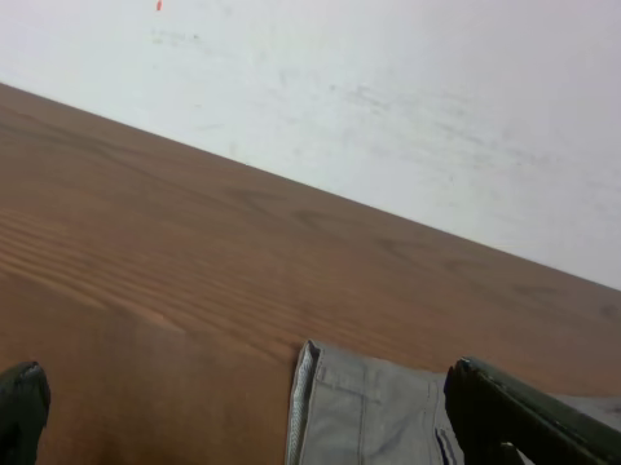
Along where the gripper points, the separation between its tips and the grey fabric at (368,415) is 5.7 in.
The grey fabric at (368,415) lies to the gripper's right.
